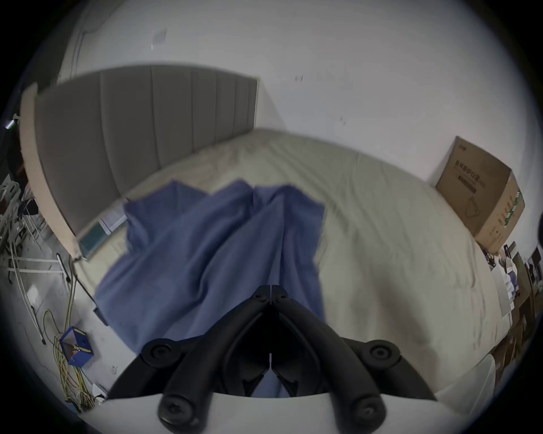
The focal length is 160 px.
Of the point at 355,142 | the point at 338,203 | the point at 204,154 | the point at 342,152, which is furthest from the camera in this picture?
the point at 355,142

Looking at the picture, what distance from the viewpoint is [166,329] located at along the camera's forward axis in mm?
125

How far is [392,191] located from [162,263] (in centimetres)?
66.4

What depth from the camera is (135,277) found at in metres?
0.154

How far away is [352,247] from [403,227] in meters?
0.203

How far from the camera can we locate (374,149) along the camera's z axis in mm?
880

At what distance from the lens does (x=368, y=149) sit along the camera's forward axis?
2.944ft

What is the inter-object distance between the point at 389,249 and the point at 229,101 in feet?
2.671

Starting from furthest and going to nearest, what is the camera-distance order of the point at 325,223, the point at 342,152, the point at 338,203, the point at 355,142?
the point at 355,142, the point at 342,152, the point at 338,203, the point at 325,223

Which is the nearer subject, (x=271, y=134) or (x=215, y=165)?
(x=215, y=165)

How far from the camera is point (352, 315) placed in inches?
6.24

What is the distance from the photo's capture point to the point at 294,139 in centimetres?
71.4

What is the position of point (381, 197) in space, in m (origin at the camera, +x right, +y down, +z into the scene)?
(0.326, -0.062, 0.407)

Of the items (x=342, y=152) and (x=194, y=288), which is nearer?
(x=194, y=288)

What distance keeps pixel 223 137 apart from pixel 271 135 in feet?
0.777

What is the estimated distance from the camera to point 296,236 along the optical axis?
0.231 meters

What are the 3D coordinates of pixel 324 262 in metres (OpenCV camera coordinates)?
(0.075, 0.064, 0.216)

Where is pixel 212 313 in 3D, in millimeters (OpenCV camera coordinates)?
(-63, 102, 144)

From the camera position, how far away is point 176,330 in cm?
12.8

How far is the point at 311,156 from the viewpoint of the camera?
21.30 inches

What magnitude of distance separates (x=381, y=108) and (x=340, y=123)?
0.991 ft

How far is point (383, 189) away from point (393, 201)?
0.066 m

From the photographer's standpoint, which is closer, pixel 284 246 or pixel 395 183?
pixel 284 246
